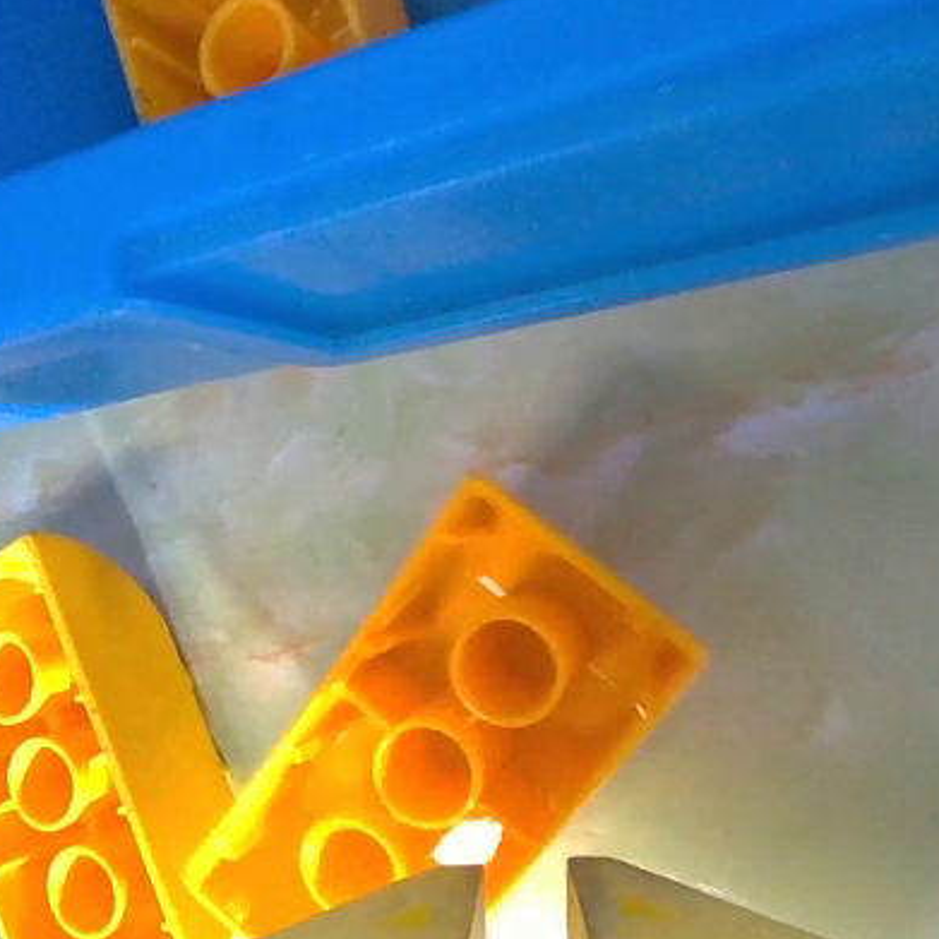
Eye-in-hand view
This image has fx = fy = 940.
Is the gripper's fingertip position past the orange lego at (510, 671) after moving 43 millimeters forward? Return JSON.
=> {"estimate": true}
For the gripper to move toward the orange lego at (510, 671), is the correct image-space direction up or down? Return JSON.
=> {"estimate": "up"}
